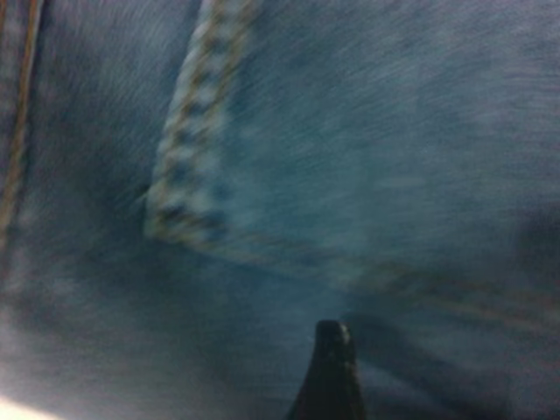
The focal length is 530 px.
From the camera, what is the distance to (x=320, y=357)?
10.5 centimetres

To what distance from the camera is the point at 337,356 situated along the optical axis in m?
0.105
